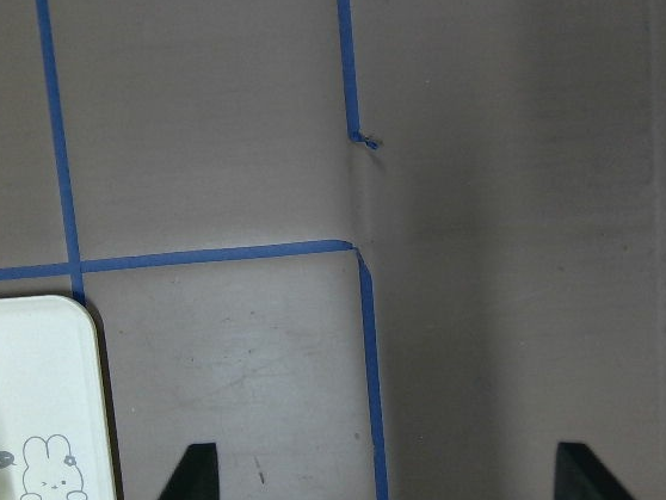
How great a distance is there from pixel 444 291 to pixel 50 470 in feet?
1.220

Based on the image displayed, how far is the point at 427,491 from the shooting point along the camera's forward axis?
0.470 metres

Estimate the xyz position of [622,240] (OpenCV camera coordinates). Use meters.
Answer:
(0.236, -0.008, 0.444)

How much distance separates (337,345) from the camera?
0.463 meters

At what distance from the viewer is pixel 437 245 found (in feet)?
1.482

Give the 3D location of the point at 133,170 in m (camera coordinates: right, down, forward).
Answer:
(-0.164, -0.066, 0.459)

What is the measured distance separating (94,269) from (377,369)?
251mm

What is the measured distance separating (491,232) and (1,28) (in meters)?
0.430

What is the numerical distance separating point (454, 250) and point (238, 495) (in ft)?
0.921

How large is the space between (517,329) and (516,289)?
0.034 metres

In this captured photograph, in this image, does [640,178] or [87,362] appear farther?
[87,362]

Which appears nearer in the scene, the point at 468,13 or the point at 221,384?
the point at 468,13

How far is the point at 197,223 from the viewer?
0.461m

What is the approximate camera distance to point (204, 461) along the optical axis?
0.134 metres

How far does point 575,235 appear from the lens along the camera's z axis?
0.445 metres

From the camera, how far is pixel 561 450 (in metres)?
0.141

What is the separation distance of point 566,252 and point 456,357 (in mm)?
124

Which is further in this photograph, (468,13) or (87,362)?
(87,362)

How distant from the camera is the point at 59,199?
46.4 cm

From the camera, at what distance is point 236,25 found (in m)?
0.445

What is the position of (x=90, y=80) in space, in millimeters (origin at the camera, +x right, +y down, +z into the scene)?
(-196, -137, 455)
